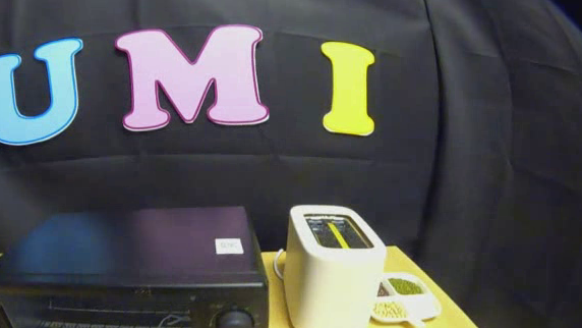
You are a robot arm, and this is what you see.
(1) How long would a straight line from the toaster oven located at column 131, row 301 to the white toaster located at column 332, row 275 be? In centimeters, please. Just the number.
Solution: 26.7
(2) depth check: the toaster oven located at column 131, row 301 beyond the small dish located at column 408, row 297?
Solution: No.
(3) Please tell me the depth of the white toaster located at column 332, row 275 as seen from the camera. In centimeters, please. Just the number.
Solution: 42.3
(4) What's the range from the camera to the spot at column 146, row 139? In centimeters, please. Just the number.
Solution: 73.3
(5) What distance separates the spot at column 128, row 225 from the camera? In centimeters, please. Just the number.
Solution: 39.4
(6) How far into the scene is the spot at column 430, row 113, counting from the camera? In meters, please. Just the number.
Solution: 1.003
